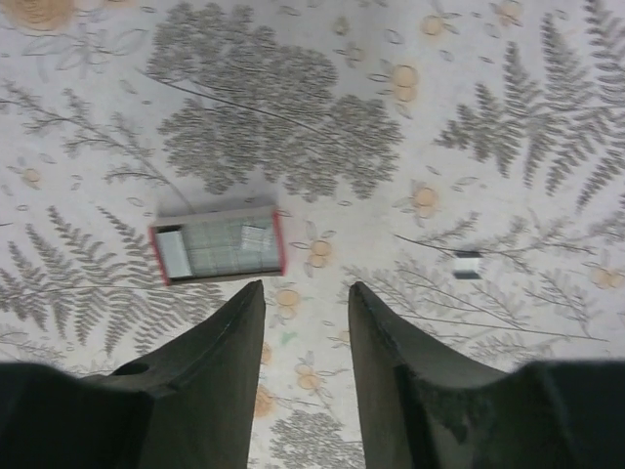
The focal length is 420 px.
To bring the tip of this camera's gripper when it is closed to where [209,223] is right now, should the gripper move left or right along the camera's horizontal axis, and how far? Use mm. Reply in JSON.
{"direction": "left", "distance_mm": 52}

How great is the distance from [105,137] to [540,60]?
0.704 ft

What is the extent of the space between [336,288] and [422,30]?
0.14 metres

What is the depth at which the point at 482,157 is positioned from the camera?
20.9 centimetres

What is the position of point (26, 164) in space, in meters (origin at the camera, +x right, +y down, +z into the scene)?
(-0.155, -0.038, 0.226)

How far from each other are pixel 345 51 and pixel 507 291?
15.4 centimetres

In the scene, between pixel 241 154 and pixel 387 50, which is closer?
pixel 387 50

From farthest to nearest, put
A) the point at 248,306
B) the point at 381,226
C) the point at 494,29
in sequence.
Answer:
the point at 381,226 → the point at 494,29 → the point at 248,306

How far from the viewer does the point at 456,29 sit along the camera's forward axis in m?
0.19

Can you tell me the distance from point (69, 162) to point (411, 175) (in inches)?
7.11

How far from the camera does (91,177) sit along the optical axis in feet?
0.74

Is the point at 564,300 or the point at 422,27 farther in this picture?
the point at 564,300

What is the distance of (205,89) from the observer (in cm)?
20.6

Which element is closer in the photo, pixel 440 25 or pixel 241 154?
pixel 440 25

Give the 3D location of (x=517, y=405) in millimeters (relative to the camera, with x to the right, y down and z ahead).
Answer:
(18, 15, 36)

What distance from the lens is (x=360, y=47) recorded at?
0.20m

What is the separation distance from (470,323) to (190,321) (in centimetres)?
16.5

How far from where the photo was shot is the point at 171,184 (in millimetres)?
225

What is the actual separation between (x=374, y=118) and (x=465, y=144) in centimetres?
4.6

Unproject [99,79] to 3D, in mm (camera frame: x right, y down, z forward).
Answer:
(-106, -77, 208)

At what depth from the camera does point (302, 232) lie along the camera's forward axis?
230 millimetres

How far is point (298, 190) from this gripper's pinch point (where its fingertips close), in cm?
8.4

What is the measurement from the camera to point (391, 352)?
0.275ft

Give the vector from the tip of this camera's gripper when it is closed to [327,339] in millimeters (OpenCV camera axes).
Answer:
(12, 43, 104)

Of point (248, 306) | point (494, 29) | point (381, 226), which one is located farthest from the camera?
point (381, 226)

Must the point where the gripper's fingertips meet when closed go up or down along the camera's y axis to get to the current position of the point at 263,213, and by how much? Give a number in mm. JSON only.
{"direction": "up", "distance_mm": 31}

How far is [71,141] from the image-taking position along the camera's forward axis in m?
0.22
